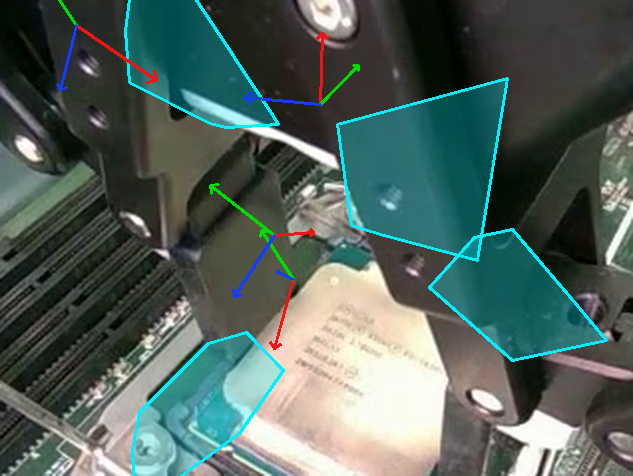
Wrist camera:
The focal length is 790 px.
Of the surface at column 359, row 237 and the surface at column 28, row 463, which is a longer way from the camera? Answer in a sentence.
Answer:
That's the surface at column 359, row 237.
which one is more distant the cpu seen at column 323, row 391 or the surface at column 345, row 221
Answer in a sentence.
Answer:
The surface at column 345, row 221 sits farther back.
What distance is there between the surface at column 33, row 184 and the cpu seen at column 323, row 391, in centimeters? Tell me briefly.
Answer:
Around 8.9 centimeters.
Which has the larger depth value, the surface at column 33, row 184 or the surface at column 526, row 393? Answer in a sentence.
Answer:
It's the surface at column 33, row 184.
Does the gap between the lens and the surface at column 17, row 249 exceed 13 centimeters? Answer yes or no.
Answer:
Yes
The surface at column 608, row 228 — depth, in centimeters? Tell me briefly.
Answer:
Looks like 18.0 centimeters.
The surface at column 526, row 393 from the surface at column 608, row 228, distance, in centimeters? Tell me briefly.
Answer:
Looks like 8.9 centimeters.
